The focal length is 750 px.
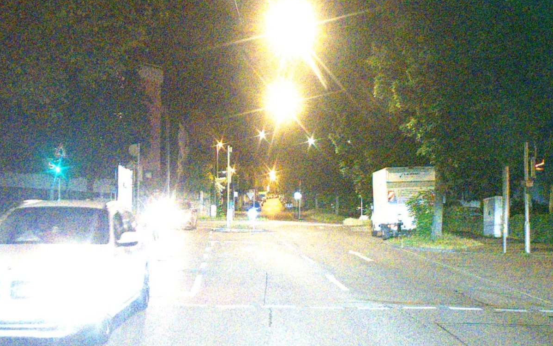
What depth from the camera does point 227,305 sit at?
11276 mm

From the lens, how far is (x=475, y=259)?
21216mm

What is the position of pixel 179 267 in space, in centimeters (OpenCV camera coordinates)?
(-231, 214, 1769)

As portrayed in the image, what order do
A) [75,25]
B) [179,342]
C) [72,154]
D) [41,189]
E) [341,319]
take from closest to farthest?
1. [179,342]
2. [341,319]
3. [75,25]
4. [72,154]
5. [41,189]

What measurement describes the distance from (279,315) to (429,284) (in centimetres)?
544

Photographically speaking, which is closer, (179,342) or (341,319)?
(179,342)

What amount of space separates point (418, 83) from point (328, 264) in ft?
31.4

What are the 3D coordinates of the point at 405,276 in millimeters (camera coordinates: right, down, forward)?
(2853, 2188, 16327)

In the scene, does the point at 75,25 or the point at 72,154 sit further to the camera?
the point at 72,154

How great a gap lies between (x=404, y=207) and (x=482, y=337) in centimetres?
2297

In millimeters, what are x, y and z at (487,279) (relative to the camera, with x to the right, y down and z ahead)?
(4538, 2180, 15889)

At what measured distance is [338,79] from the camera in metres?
44.0

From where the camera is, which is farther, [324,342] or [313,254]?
[313,254]

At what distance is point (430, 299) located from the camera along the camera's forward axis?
12386 millimetres

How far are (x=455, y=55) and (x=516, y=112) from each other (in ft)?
13.6

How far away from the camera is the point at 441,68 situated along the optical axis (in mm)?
25619

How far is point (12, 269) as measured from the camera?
26.2 feet

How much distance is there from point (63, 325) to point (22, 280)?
635 millimetres

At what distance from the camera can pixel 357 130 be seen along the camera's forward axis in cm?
4353

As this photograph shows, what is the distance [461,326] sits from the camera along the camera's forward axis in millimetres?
9465

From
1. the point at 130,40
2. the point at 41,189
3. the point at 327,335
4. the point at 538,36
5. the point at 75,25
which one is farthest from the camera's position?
the point at 41,189

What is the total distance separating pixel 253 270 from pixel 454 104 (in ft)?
46.5

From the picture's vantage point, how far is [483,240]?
2970 centimetres
